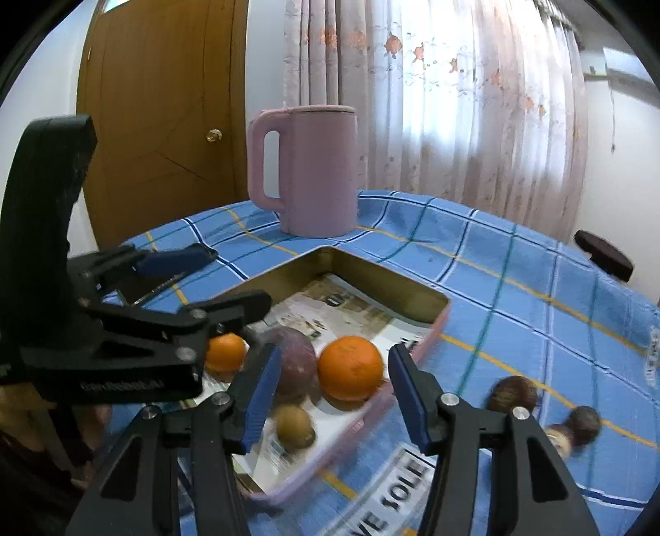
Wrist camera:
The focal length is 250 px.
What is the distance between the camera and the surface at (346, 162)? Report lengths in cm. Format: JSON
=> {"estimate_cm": 36.0}
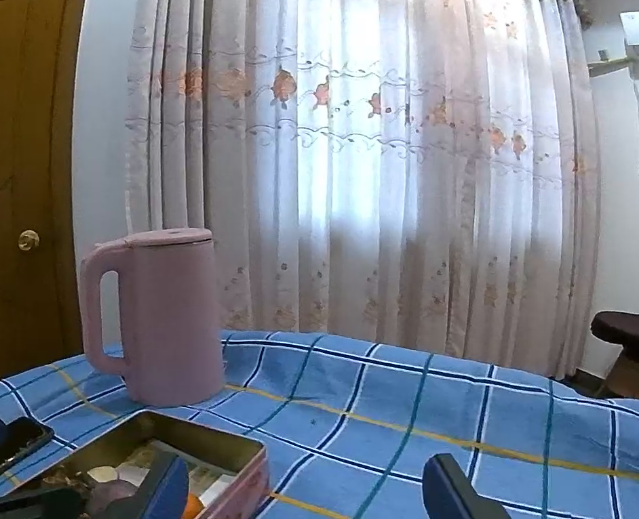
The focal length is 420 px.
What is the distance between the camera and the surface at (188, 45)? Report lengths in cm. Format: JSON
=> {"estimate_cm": 102.2}
